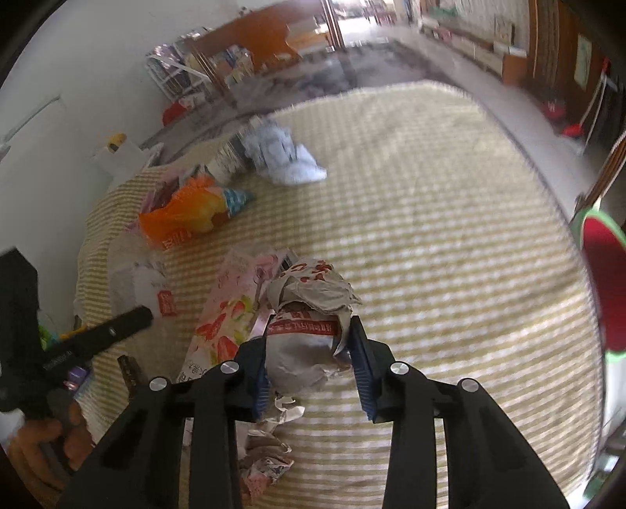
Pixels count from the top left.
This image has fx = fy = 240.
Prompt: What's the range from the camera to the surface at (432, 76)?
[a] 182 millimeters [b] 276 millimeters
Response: b

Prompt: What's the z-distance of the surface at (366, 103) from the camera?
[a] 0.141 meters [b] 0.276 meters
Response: b

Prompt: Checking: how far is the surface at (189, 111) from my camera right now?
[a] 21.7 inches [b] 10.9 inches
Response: a

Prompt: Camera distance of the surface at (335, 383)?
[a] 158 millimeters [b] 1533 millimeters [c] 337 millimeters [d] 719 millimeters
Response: a

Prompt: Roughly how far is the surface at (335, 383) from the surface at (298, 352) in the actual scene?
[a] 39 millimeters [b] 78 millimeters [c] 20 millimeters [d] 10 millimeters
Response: b

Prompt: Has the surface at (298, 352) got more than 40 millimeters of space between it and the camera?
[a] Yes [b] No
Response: a

